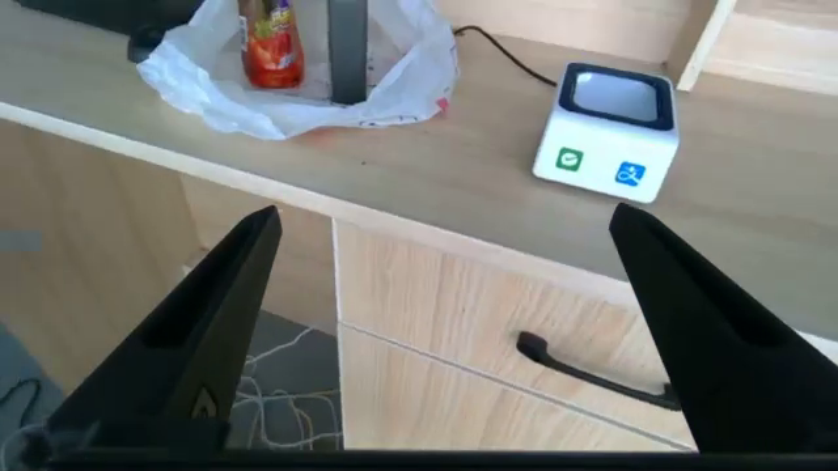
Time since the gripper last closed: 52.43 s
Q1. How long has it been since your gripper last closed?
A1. It has been 52.43 s since my gripper last closed.

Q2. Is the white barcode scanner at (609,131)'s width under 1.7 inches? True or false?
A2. false

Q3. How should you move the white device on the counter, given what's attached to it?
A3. Gently, without pulling its cable.

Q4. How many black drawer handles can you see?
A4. There is one black drawer handle in view.

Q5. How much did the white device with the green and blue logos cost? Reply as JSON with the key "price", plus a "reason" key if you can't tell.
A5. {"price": null, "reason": "The cost of the device can't be told from the photo."}

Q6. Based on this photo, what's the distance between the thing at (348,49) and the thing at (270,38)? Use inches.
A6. 3.3 inches

